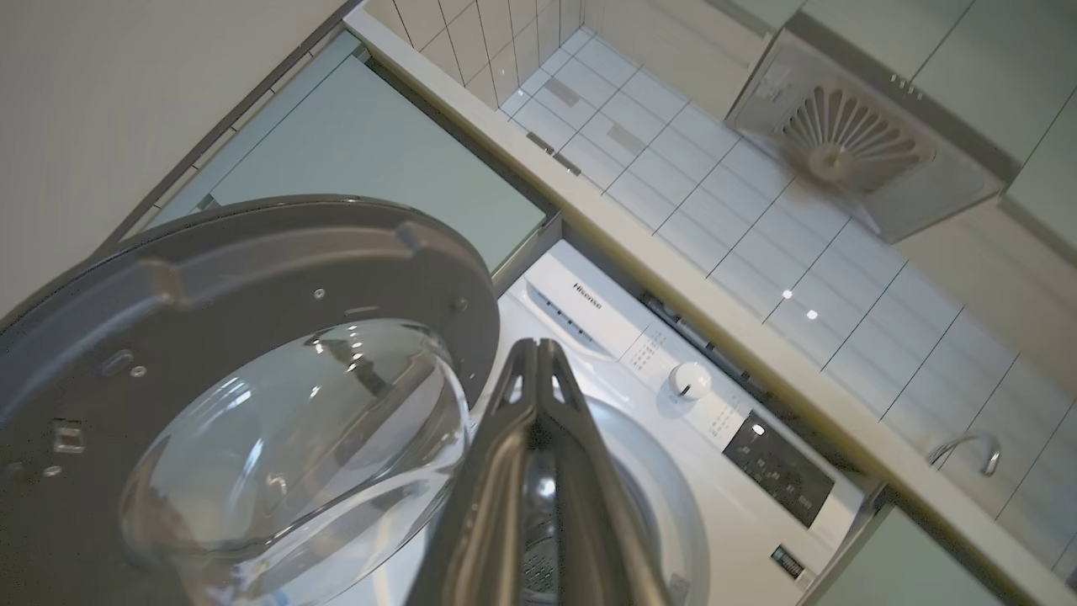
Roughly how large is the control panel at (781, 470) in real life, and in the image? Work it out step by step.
Actual span: about 13.7 cm
Edge pixels: (738, 432), (822, 506)
Apparent span = sqrt((822 - 738)^2 + (506 - 432)^2) = 112 px
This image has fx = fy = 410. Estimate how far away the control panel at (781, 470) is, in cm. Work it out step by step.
Depth = focal length * actual span / apparent span = 410 * 13.7 / 112 = 50.2 cm
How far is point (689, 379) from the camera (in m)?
0.555
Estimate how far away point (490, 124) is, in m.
0.634
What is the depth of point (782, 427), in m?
0.545
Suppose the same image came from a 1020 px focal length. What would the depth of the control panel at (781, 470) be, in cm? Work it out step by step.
Depth = focal length * actual span / apparent span = 1020 * 13.7 / 112 = 124.8 cm
